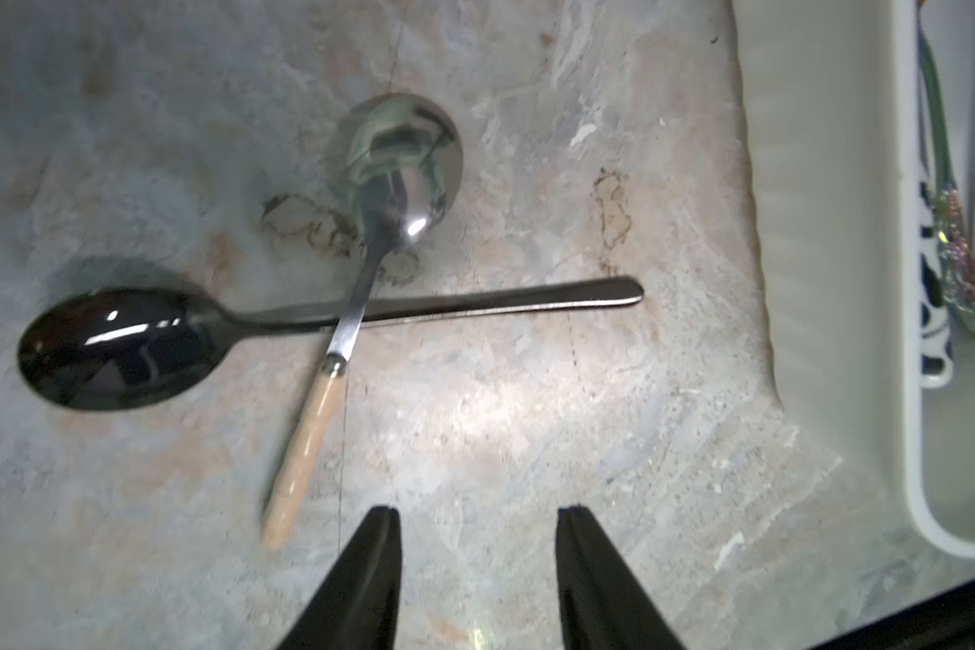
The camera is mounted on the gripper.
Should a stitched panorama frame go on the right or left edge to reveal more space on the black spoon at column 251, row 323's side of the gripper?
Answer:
left
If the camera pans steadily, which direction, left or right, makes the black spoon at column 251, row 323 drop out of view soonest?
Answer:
right
